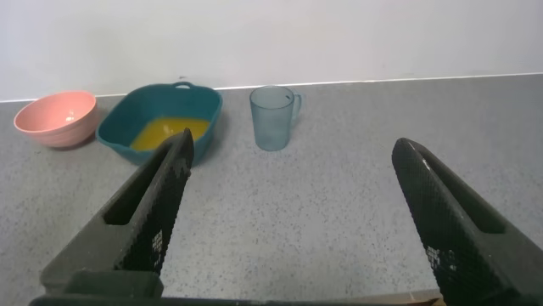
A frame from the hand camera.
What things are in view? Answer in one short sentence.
A pink bowl, a teal container with something yellow in it, and a bluish mug with a handle sit on a speckled grey surface, with two dark gripper fingers in front.
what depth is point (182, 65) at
70.7 cm.
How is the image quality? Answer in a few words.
Evenly lit but slightly soft.
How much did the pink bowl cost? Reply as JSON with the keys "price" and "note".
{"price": null, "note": "The price can't be told from the photo."}
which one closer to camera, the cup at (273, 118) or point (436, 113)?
The cup at (273, 118).
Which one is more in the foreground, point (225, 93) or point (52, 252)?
Point (52, 252).
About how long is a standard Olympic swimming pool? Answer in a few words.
50 metres.
